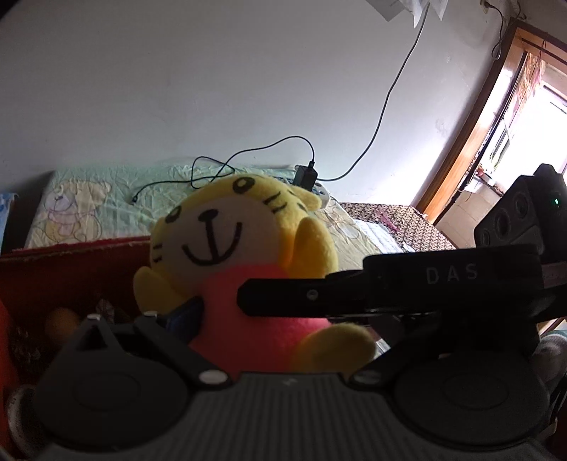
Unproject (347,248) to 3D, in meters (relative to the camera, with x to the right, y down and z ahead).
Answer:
(0.131, 0.028, 0.604)

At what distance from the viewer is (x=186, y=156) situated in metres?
0.633

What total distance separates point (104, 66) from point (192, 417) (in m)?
0.631

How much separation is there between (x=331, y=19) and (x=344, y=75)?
189 millimetres

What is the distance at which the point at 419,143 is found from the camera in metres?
1.087

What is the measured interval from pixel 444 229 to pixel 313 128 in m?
2.325

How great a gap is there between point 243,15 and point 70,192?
0.538 meters

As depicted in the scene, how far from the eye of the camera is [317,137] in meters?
0.804

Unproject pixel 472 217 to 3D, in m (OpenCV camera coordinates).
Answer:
(1.828, -0.196, 2.215)

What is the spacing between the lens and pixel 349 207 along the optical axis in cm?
108.9

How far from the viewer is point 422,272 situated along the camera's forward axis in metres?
0.079

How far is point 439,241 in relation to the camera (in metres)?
1.220

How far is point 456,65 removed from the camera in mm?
825

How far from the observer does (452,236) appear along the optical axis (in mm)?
2416

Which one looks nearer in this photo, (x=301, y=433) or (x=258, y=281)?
(x=301, y=433)

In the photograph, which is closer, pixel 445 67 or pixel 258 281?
pixel 258 281

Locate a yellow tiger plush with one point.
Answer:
(213, 227)

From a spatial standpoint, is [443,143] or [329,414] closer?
[329,414]
